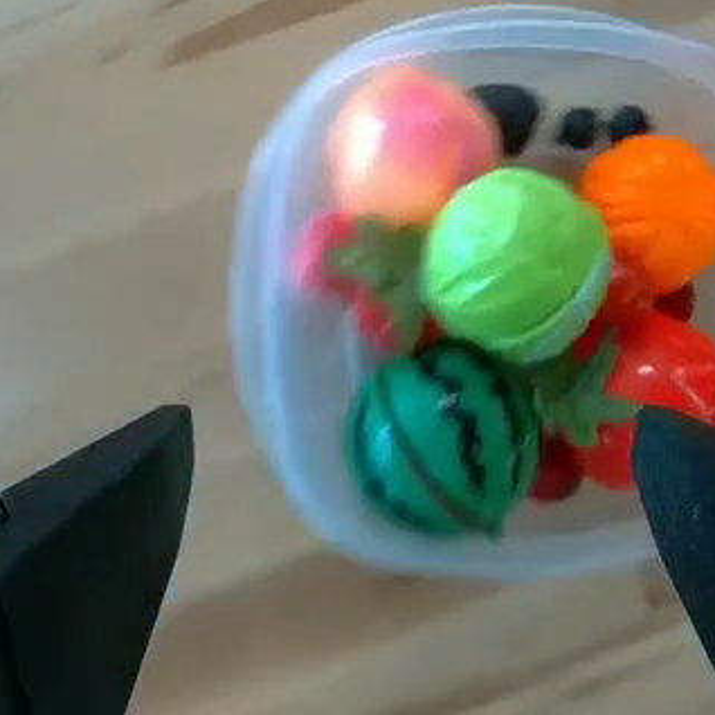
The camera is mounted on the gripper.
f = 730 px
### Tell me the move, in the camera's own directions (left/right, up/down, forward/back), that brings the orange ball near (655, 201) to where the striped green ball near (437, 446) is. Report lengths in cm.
left 6.6, then down 7.1, then back 1.2

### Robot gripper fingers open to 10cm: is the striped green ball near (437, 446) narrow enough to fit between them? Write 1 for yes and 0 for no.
1

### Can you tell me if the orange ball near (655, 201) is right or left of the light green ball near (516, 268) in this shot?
right

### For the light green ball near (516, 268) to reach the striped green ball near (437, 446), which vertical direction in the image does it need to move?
down

